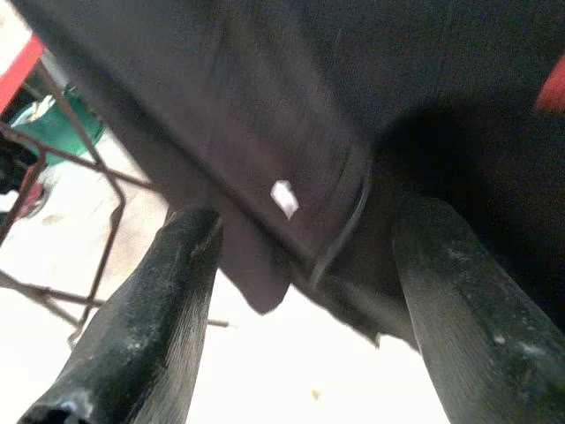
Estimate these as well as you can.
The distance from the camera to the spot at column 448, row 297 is 6.5 centimeters.
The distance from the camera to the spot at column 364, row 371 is 77.2 centimeters.
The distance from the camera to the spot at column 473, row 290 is 6.2 centimeters.
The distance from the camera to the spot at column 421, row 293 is 7.7 centimeters.
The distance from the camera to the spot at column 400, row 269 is 9.0 centimeters.
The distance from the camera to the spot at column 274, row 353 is 85.2 centimeters.
